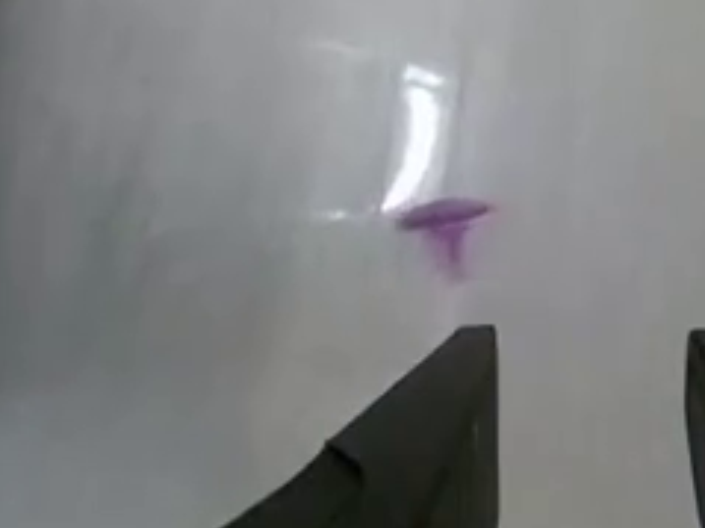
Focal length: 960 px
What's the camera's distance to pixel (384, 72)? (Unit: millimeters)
261 millimeters
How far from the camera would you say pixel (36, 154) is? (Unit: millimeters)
249 millimeters
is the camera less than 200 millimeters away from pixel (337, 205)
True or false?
false
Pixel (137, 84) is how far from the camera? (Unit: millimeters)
252 millimeters
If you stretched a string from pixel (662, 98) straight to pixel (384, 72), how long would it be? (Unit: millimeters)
84 millimeters
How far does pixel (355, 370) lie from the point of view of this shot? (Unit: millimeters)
263 millimeters
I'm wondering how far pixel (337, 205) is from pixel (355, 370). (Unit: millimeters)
45 millimeters
